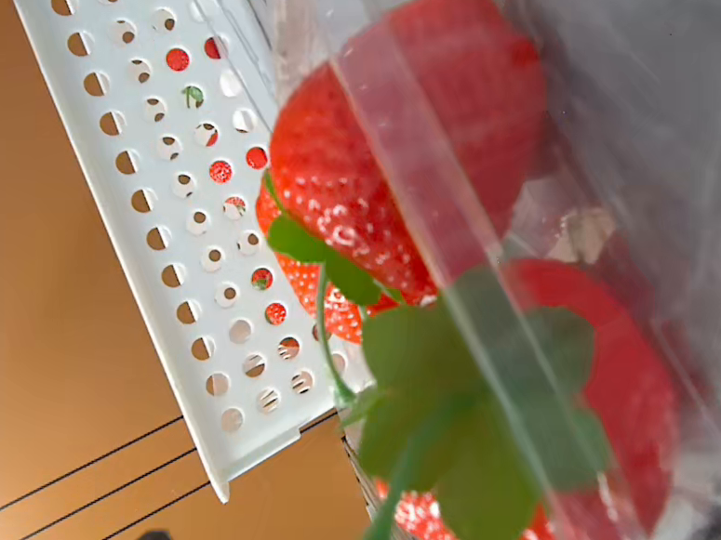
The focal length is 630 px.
So how far is pixel x=147, y=378 from pixel x=220, y=224? Give it in millimeters. Roughly is fine. Don't use digits.
Answer: Four hundred sixty-three millimetres.
Which of pixel x=24, y=202 and pixel x=345, y=513 is at the front, depth-wise?
Answer: Pixel x=24, y=202.
Report the depth value at pixel x=164, y=308. Give it in millimeters. Roughly is fine. Don't use digits.
Answer: Two hundred sixty-four millimetres.
Which is farther from the spot the photo was taken from, pixel x=227, y=384 or pixel x=330, y=191?
Answer: Pixel x=227, y=384.
Which of pixel x=147, y=378 and pixel x=220, y=224 is at the front, depth-wise?
Answer: Pixel x=220, y=224.
If you stretched a string from pixel x=227, y=384 straight to pixel x=24, y=202, how long would it be? Give it in millimeters. Roughly is fine. Don't use digits.
Answer: Four hundred seventy-two millimetres.
